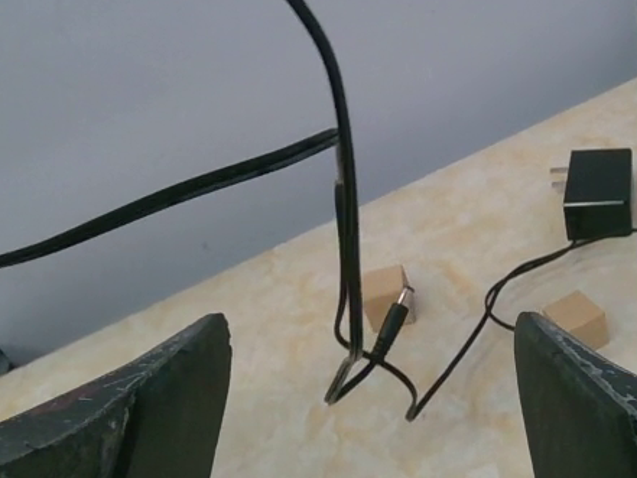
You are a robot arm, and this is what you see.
Looking through the camera, the point at (200, 119) is about 56.0 cm away.
A straight line from the point at (425, 324) to the point at (200, 119) would be 27.9 cm long.
The segment joining the point at (70, 72) and the point at (41, 220) has a length of 13.3 cm.
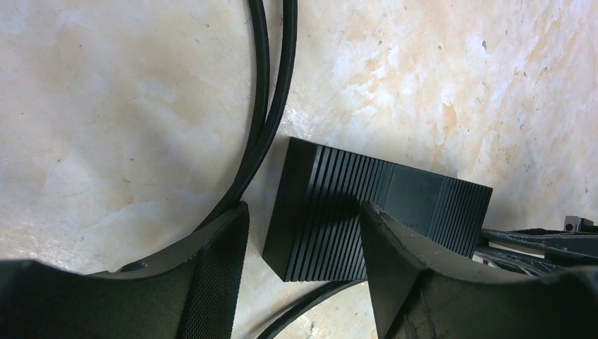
Looking through the camera, the point at (101, 25) is about 11.4 cm away.
A straight line from the point at (220, 147) to the point at (476, 171) would be 19.4 cm long.
The segment joining the point at (101, 25) and the point at (409, 306) has a length of 14.3 cm.
